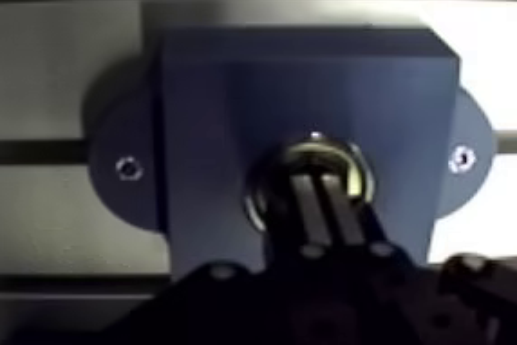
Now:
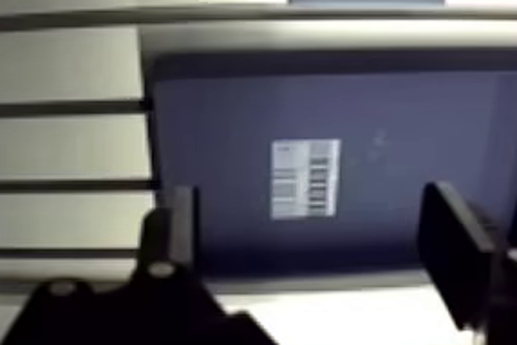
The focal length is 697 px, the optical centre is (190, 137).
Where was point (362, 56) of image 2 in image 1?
hidden
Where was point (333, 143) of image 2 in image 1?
out of view
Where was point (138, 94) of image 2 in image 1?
out of view
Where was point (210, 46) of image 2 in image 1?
[73, 322]
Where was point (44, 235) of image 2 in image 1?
out of view
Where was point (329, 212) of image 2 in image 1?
out of view
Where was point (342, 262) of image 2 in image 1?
out of view
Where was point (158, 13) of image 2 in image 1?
out of view
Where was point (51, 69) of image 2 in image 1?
out of view
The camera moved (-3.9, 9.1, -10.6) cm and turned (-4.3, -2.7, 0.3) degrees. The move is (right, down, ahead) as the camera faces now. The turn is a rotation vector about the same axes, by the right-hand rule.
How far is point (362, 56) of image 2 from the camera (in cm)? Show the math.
Match in image 1: hidden, so can't triangulate
Depth by eye ≈ 33.0 cm
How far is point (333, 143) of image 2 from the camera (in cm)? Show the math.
Match in image 1: out of view, so can't triangulate
Depth by eye ≈ 36.3 cm
